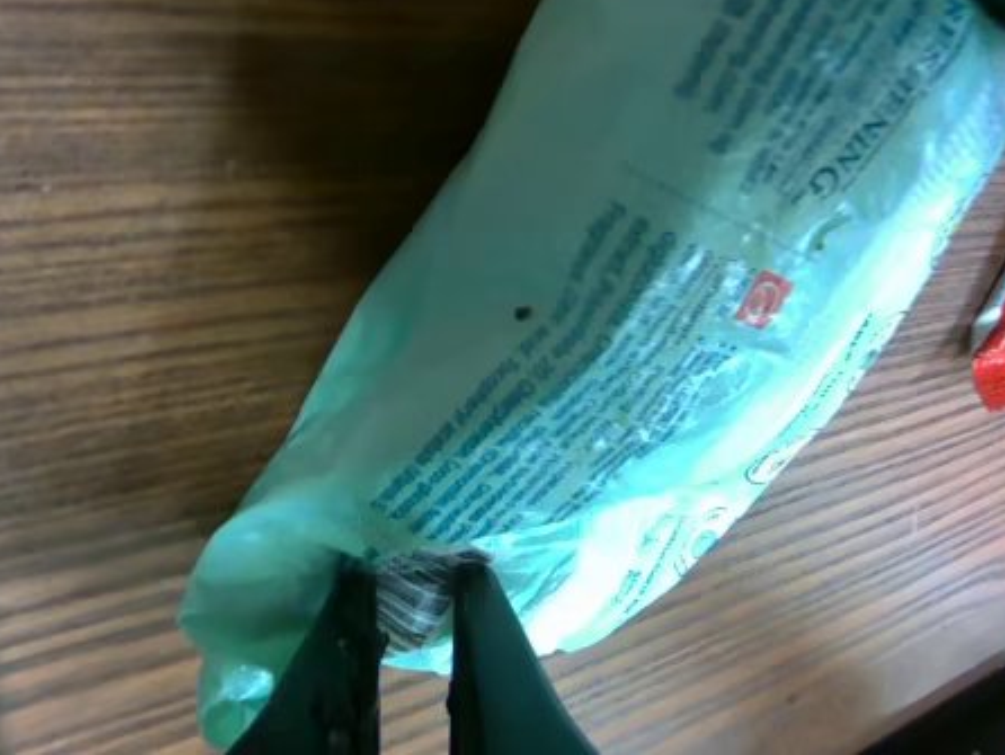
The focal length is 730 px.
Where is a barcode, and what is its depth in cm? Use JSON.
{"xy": [415, 575], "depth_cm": 8.4}
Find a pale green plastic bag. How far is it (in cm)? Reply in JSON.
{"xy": [641, 296], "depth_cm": 6.7}
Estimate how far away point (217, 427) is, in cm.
8.8
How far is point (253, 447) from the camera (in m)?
0.092
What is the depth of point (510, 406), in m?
0.072
